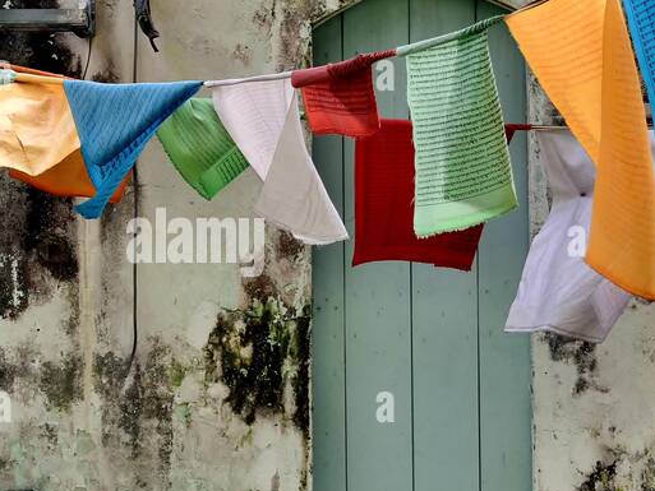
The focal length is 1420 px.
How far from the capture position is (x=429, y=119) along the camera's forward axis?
3.78m

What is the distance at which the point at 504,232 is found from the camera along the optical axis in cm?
523

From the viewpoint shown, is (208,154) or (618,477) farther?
(618,477)

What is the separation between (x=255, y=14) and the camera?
5.12m

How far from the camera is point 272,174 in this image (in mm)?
4010

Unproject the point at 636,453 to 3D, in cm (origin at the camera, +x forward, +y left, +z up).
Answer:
(517, -110, -75)

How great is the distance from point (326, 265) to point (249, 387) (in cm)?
53

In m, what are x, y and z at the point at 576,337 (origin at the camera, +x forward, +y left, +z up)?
(4.96, -0.85, -0.32)

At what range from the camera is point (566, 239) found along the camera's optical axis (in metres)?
4.84

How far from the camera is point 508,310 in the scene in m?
5.20

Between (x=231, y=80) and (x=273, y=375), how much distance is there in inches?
55.2

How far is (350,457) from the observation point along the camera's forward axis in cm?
515

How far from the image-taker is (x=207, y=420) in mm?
5035

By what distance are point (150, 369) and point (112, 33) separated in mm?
1214

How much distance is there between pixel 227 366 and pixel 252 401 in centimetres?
15

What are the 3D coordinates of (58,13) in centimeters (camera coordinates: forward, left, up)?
(487, 93, 80)

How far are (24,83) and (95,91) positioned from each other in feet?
0.78

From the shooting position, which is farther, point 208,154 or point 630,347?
point 630,347

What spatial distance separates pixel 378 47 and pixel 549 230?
943 millimetres

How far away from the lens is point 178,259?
5.08 m
